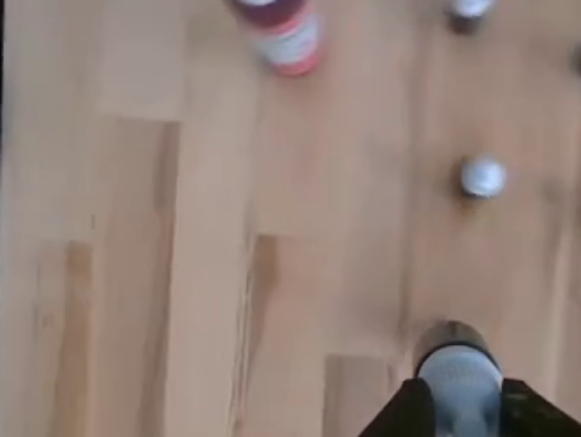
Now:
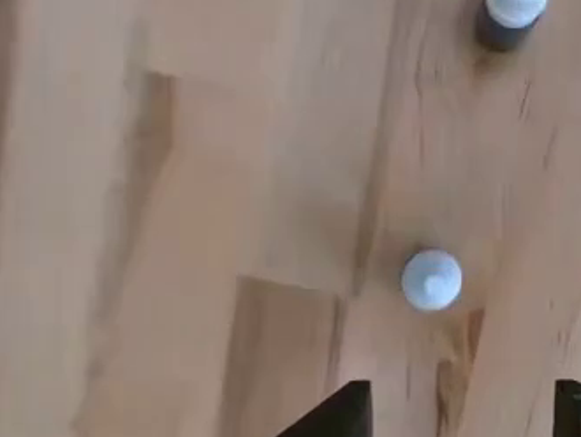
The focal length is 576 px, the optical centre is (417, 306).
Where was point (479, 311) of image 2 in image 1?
hidden
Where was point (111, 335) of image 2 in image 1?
[247, 401]
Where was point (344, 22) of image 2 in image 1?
[377, 193]
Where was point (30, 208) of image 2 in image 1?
[190, 327]
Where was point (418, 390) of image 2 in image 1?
hidden
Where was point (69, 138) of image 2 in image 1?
[212, 281]
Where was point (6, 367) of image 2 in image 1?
[180, 430]
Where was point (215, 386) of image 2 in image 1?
[317, 427]
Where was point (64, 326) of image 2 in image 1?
[216, 399]
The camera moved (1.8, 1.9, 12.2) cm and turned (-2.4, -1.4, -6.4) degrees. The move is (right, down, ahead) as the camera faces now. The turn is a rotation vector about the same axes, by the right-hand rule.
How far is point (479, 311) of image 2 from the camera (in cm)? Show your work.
Match in image 1: hidden, so can't triangulate
Depth ≈ 20.9 cm
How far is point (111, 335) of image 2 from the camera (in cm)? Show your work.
Match in image 1: (247, 401)
Lens distortion: small
Without the rotation = (247, 401) rotated by (2.4, 1.4, 6.4) degrees = (255, 357)
Disparity in x = 255 − 111 = 144 px
Pixels from centre = 255 − 417 = -162 px
Depth = (focal length × move right − pixels from centre × move ahead) ÷ disparity = (576 × 1.8 − (-162) × 12.2) ÷ 144 = (1036.8 − (-1976.4)) ÷ 144 = 3013.2 ÷ 144 = 20.9 cm
